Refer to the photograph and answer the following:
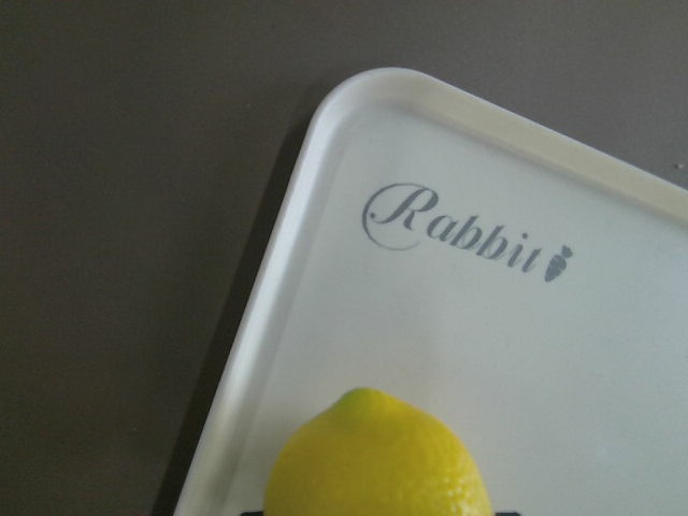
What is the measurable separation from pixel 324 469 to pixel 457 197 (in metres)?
0.114

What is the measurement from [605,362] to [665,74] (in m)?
0.134

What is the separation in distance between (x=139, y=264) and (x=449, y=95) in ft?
0.416

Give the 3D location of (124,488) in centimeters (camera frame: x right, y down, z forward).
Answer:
(-7.0, 7.3, 16.0)

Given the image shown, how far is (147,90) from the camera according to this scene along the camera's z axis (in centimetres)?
17.1

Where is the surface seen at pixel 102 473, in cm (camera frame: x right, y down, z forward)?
(-7.7, 6.8, 15.9)

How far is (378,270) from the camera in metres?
0.185

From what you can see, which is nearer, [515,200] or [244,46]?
[244,46]

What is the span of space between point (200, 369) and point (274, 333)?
27 mm

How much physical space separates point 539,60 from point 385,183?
89mm

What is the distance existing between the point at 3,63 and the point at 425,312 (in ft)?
0.543

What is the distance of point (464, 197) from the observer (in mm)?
195

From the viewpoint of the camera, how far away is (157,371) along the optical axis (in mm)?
165

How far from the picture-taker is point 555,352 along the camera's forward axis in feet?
0.653

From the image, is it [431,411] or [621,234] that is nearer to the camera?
[431,411]

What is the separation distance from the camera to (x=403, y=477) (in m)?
0.120

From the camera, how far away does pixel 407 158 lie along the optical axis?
19.1 centimetres

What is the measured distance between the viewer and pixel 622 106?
0.717 feet

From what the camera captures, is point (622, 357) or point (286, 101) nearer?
point (286, 101)

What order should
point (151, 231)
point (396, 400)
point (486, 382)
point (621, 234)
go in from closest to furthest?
point (396, 400) → point (151, 231) → point (486, 382) → point (621, 234)

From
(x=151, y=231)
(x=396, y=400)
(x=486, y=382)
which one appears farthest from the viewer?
(x=486, y=382)

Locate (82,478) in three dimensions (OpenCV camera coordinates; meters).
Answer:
(-0.083, 0.069, 0.157)

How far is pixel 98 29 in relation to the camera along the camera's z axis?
0.553 ft
